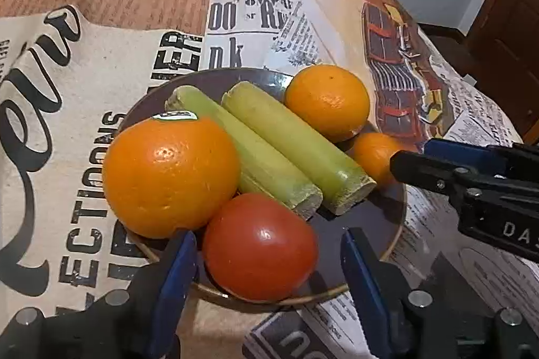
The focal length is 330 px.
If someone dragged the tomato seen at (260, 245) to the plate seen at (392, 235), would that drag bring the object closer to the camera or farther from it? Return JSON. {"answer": "farther"}
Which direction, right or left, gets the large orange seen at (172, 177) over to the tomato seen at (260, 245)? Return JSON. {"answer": "right"}
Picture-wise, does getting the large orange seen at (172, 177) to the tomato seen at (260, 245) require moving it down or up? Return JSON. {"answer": "down"}
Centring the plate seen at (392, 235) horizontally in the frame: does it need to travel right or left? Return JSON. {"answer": "left"}
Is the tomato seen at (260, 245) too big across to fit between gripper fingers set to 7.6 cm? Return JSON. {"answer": false}
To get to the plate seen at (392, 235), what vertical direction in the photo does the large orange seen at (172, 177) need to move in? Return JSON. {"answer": "down"}
